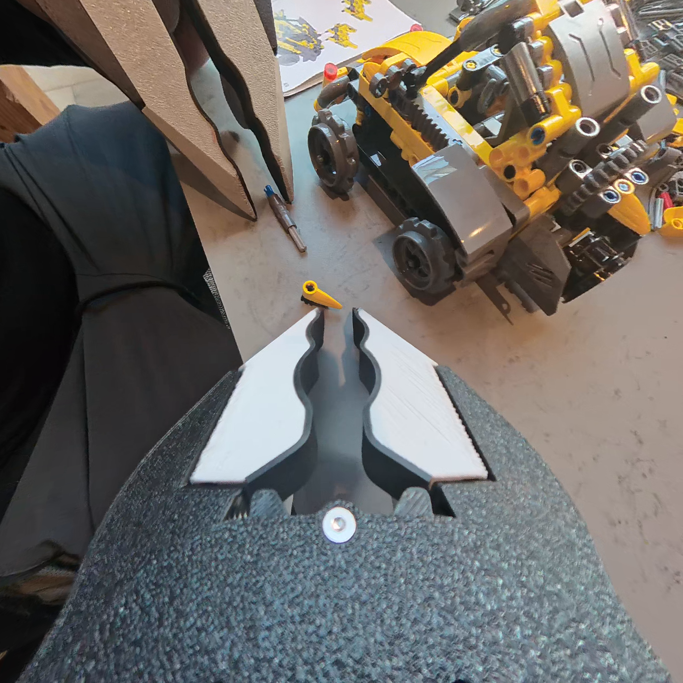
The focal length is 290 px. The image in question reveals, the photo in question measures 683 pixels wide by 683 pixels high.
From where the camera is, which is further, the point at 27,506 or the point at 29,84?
the point at 29,84

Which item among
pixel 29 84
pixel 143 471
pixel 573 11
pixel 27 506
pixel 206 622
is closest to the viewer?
pixel 206 622

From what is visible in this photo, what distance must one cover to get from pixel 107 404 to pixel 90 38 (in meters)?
0.220

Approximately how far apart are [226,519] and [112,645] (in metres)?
0.020

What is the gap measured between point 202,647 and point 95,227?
14.25 inches

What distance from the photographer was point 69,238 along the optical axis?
0.269 m

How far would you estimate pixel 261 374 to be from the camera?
93 millimetres

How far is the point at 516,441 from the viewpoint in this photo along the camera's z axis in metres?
0.074

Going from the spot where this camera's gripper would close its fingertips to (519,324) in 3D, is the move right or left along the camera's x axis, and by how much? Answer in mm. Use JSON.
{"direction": "right", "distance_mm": 102}

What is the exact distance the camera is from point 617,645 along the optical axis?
0.137 feet

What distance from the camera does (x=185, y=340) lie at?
0.852 feet

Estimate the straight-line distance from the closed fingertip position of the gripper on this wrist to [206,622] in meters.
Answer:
0.126

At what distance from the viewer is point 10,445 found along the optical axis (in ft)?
0.650

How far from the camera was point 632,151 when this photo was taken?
0.101 metres

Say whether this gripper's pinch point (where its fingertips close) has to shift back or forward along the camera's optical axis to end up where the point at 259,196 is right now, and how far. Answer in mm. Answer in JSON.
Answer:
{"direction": "forward", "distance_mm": 26}

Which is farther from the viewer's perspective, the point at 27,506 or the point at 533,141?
the point at 27,506

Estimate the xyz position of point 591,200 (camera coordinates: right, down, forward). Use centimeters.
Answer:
(9.7, -5.5, 11.1)

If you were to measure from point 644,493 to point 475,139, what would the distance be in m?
0.187

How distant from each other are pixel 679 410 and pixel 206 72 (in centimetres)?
36.1

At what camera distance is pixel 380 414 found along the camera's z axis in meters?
0.079

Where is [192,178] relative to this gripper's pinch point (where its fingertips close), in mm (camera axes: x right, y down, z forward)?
(-93, -89, 28)

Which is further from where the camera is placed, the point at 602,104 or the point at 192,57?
the point at 192,57

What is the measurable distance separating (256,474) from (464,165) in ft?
0.422

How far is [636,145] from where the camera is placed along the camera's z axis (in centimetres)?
10.1

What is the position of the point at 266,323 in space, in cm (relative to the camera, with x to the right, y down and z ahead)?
(-4.1, -1.0, 15.7)

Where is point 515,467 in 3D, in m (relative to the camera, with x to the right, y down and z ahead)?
(0.040, 0.029, 0.066)

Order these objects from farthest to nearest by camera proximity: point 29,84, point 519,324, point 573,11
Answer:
point 29,84 → point 519,324 → point 573,11
